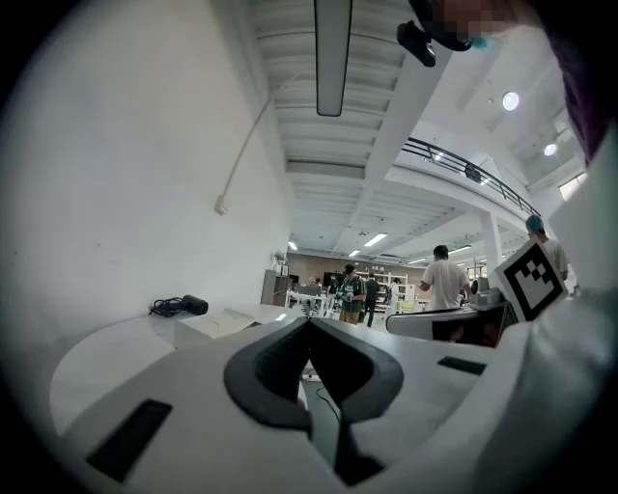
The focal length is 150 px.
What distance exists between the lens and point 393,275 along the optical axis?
15.722 ft

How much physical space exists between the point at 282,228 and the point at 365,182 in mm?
1378

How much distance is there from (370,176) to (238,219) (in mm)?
1717

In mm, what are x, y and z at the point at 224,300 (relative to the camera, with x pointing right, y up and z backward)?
(-565, -363, -899)

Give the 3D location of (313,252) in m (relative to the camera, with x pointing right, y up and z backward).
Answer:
(0.228, -0.155, -5.072)

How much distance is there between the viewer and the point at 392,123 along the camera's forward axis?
1.034 meters

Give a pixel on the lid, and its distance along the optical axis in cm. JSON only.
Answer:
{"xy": [218, 322], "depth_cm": 38.4}

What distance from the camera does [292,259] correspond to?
16.960 feet

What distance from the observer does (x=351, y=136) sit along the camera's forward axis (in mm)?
1393

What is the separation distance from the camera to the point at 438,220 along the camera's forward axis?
8.506ft

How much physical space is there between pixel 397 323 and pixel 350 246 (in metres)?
4.864

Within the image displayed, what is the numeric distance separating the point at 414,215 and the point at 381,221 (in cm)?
80.1

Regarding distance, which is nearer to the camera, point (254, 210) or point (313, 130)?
point (254, 210)

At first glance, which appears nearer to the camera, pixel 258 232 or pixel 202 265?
pixel 202 265

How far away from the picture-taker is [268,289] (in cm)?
163.7

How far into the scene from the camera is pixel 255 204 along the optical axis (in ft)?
3.949

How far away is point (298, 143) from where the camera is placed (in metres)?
1.604

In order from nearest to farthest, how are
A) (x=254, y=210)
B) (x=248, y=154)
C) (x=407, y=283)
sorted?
(x=248, y=154) < (x=254, y=210) < (x=407, y=283)
